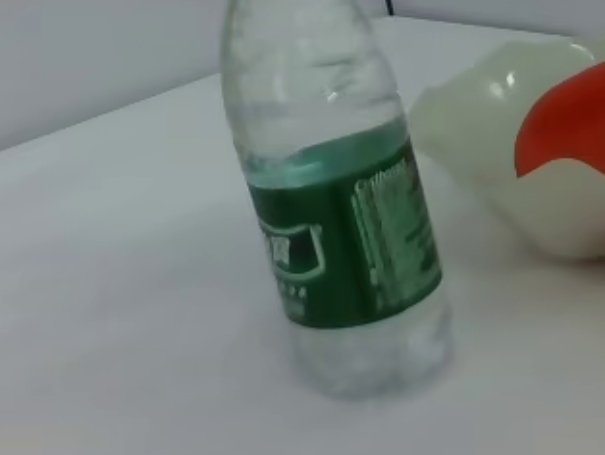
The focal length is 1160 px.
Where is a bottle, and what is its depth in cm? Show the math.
Location: (313, 99)
Endpoints: (250, 193), (410, 150)
Span in the image = √((410 - 250)² + (193 - 150)²) = 166 px
Physical span ≈ 5.6 cm
Depth = focal length × physical span / span in the image = 1160 × 5.6 / 166 = 39.1 cm
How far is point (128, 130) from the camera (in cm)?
84.1
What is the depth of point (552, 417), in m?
0.37
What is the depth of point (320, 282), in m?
0.39
